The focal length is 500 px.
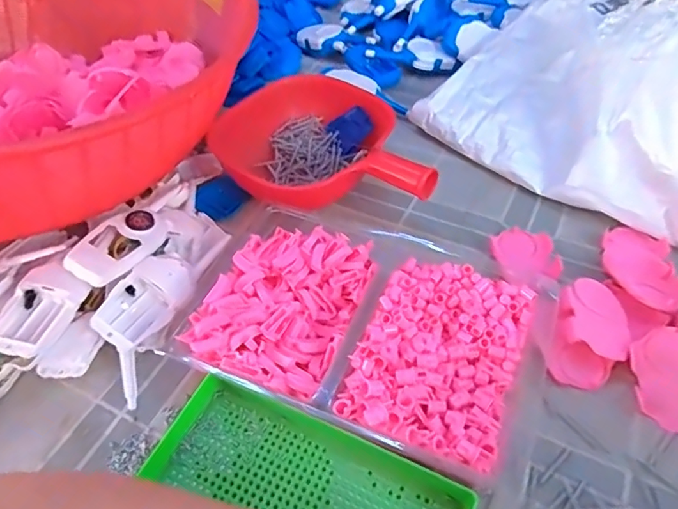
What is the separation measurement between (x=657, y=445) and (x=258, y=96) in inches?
23.05

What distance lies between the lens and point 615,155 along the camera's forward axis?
21.66 inches

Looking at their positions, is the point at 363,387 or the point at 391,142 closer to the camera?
the point at 363,387

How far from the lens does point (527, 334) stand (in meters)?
0.453

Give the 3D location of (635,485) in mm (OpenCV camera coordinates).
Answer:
(239, 186, 401)

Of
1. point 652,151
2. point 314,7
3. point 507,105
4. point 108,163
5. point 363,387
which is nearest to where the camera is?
point 363,387

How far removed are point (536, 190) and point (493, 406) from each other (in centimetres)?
29.1

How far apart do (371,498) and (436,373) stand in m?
0.118

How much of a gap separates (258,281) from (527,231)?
1.037ft

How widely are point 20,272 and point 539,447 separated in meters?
0.526

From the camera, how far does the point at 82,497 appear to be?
296mm

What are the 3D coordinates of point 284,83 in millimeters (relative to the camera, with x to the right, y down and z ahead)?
(-76, -236, 686)

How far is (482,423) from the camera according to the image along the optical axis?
0.415m

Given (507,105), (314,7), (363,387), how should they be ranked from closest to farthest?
(363,387), (507,105), (314,7)

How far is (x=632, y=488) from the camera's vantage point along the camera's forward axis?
0.400 meters

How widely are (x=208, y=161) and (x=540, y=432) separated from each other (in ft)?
1.705

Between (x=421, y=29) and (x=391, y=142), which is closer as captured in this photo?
(x=391, y=142)

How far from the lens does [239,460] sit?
0.420 metres

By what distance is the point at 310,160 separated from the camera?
0.658 meters

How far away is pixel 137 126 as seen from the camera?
432 millimetres

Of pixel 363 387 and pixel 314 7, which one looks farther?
pixel 314 7

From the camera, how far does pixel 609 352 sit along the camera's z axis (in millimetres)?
449

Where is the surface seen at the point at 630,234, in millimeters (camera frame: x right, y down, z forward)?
(330, -22, 563)
